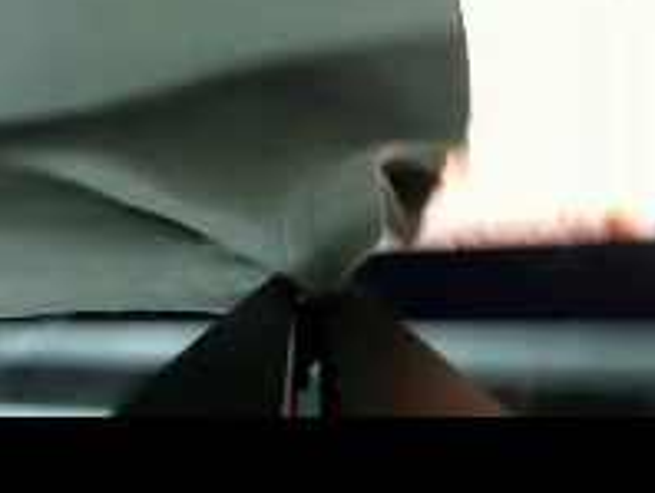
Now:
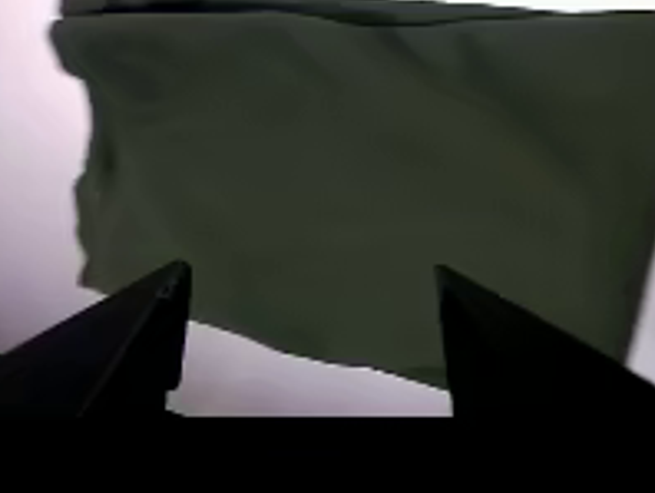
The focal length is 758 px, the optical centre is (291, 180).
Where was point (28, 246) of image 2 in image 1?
out of view
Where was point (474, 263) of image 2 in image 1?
out of view
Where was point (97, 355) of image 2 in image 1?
on the gripper
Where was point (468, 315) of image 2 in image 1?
on the gripper
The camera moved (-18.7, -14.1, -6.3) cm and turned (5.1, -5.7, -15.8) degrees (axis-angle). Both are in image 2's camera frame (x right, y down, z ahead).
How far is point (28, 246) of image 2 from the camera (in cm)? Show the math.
In image 1: out of view, so can't triangulate
Estimated depth: about 56.0 cm
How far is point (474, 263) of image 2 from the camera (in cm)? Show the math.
In image 1: out of view, so can't triangulate
Estimated depth: about 37.4 cm
